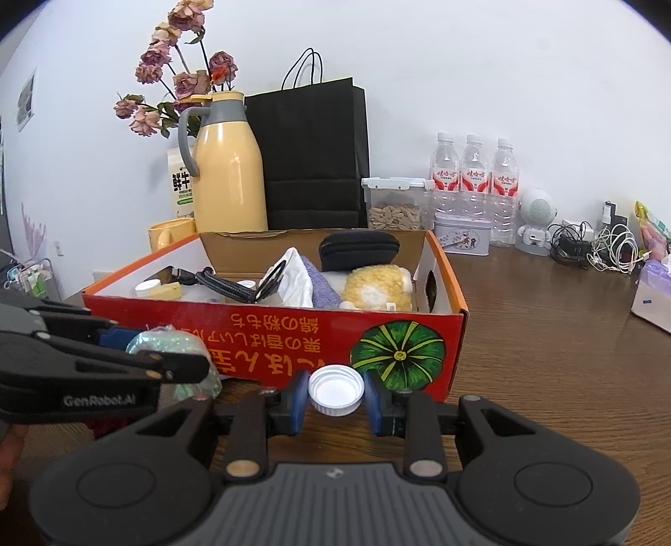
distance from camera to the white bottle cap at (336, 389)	0.13 m
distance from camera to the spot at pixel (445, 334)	0.17 m
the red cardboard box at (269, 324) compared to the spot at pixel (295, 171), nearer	the red cardboard box at (269, 324)
